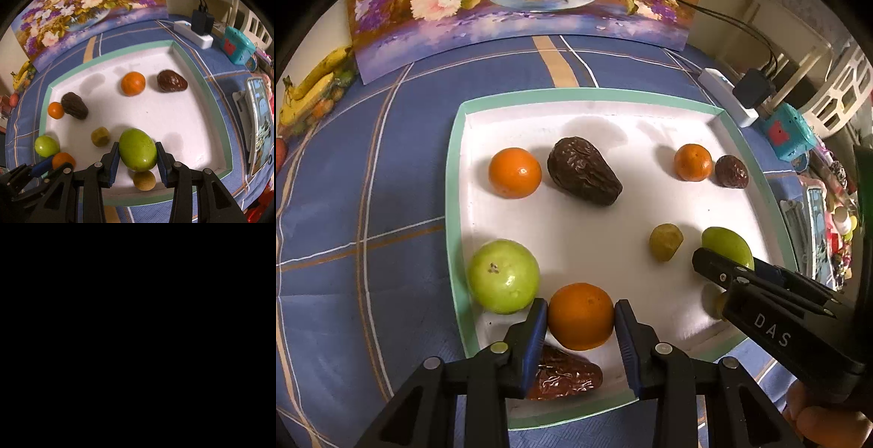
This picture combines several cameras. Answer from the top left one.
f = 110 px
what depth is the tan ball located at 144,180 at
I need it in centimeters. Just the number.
10.1

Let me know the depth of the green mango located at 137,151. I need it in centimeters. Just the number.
9.3

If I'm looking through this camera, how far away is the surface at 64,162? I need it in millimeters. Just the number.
114

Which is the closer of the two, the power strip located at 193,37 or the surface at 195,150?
surface at 195,150

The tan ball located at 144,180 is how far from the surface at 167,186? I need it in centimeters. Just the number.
4.2

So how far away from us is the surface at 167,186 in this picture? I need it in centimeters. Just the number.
6.5

